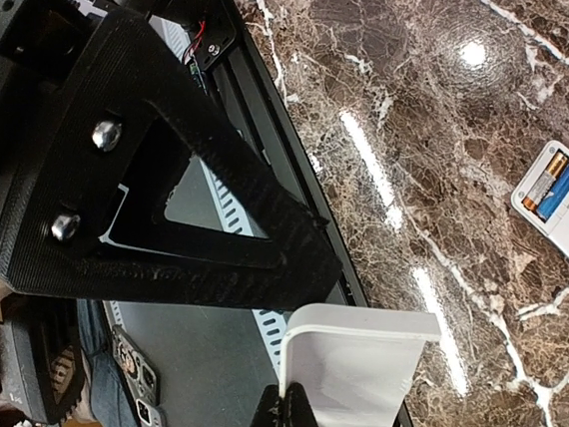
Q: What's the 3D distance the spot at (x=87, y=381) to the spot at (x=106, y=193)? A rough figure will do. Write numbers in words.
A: Ninety-three centimetres.
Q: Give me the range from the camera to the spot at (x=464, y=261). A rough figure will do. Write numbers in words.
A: Twenty-two centimetres.
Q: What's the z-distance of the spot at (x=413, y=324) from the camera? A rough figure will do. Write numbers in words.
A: Seven centimetres.
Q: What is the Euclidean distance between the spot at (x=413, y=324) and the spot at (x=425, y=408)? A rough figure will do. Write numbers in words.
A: Twenty-two centimetres.
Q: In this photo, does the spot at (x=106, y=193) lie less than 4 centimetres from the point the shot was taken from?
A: No.
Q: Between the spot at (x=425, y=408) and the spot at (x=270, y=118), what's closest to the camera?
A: The spot at (x=425, y=408).
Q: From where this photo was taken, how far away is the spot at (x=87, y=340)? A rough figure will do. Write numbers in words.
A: Seventy-eight centimetres.
